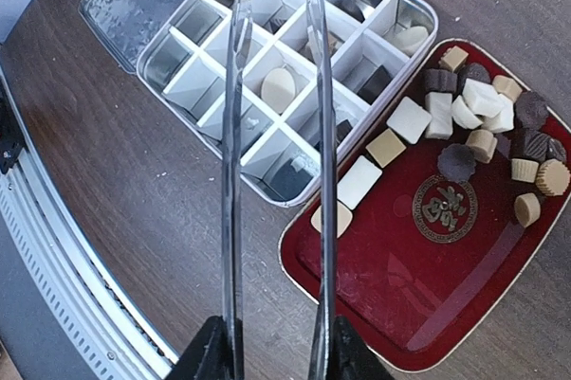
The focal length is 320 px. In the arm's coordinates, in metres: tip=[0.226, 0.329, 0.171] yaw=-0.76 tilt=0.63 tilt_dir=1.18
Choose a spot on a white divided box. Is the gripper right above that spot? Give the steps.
White divided box: at (182, 64)
Spot straight below the gripper: (328, 259)
Error right in the picture ~ -0.114 m
Error up in the picture ~ 0.165 m
Picture right, in the arm's axes = (cos(yaw), sin(yaw)) = (cos(-0.76), sin(-0.76)) = (0.725, -0.689)
Picture up, in the arm's axes = (-sin(yaw), cos(yaw)) = (0.689, 0.725)
Move = error right * picture right + error up * picture up = -0.114 * (0.725, -0.689) + 0.165 * (0.689, 0.725) = (0.031, 0.198) m
Goal = tip + move = (0.226, 0.329) + (0.031, 0.198) = (0.257, 0.527) m
Length of the move = sqrt(0.031**2 + 0.198**2) = 0.200 m
Lined up (within 0.02 m)? 0.200 >= 0.02, so no
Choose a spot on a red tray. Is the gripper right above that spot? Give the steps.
Red tray: at (414, 293)
Spot straight below the gripper: (328, 259)
Error right in the picture ~ 0.069 m
Error up in the picture ~ -0.031 m
Picture right, in the arm's axes = (cos(yaw), sin(yaw)) = (cos(-0.76), sin(-0.76)) = (0.725, -0.689)
Picture up, in the arm's axes = (-sin(yaw), cos(yaw)) = (0.689, 0.725)
Move = error right * picture right + error up * picture up = 0.069 * (0.725, -0.689) + (-0.031) * (0.689, 0.725) = (0.029, -0.070) m
Goal = tip + move = (0.226, 0.329) + (0.029, -0.070) = (0.255, 0.259) m
Length of the move = sqrt(0.029**2 + (-0.070)**2) = 0.076 m
Lined up (within 0.02 m)? 0.076 >= 0.02, so no
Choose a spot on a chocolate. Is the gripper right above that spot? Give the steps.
Chocolate: at (531, 113)
Spot straight below the gripper: (328, 259)
Error right in the picture ~ 0.170 m
Error up in the picture ~ 0.101 m
Picture right, in the arm's axes = (cos(yaw), sin(yaw)) = (cos(-0.76), sin(-0.76)) = (0.725, -0.689)
Picture up, in the arm's axes = (-sin(yaw), cos(yaw)) = (0.689, 0.725)
Move = error right * picture right + error up * picture up = 0.170 * (0.725, -0.689) + 0.101 * (0.689, 0.725) = (0.193, -0.044) m
Goal = tip + move = (0.226, 0.329) + (0.193, -0.044) = (0.419, 0.285) m
Length of the move = sqrt(0.193**2 + (-0.044)**2) = 0.198 m
Lined up (within 0.02 m)? 0.198 >= 0.02, so no
